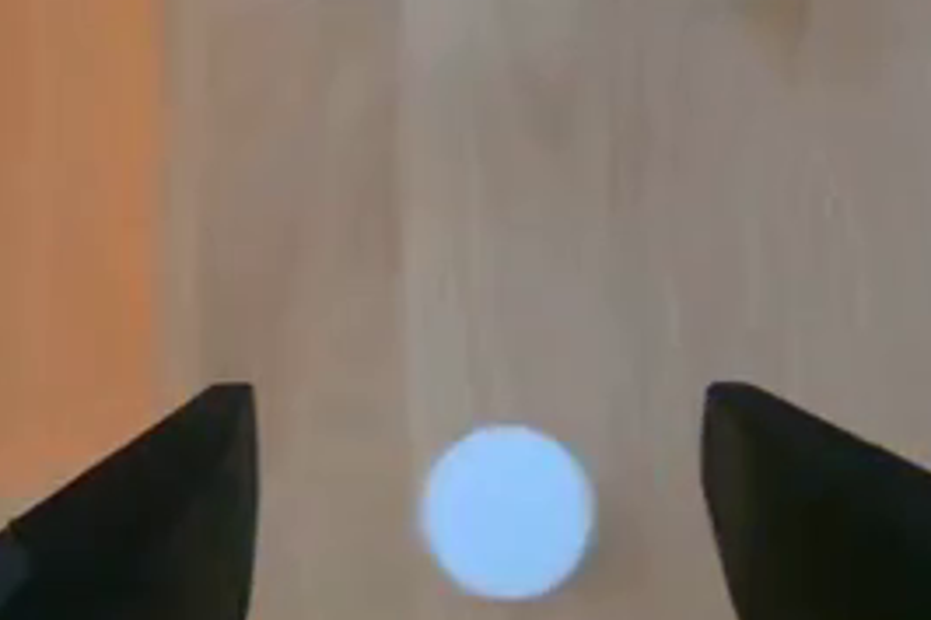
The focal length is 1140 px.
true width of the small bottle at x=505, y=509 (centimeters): 2.7
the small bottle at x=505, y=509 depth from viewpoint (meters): 0.174
